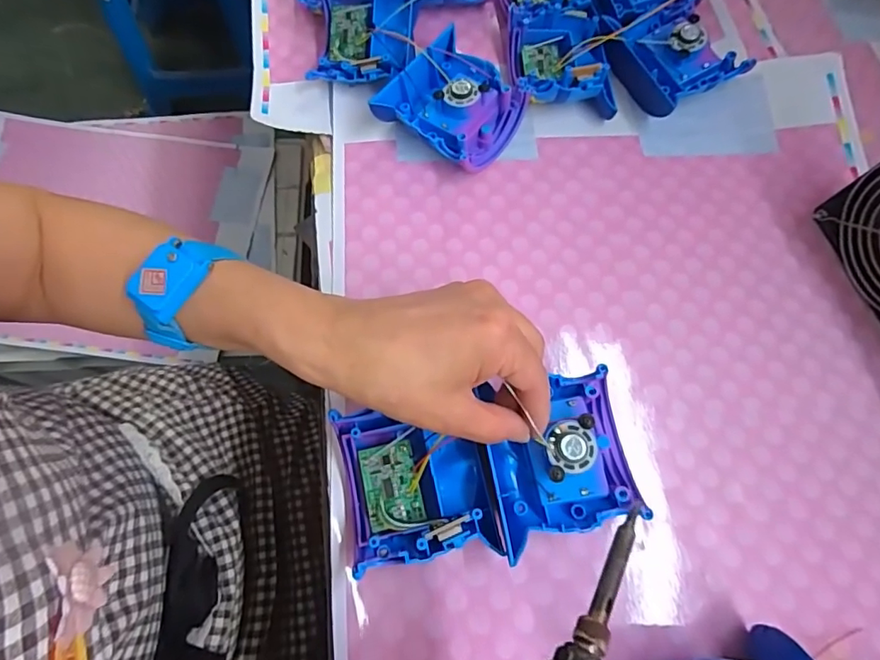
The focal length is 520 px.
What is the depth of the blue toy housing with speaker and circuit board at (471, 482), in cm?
28.7
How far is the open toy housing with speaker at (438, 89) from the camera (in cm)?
38.7
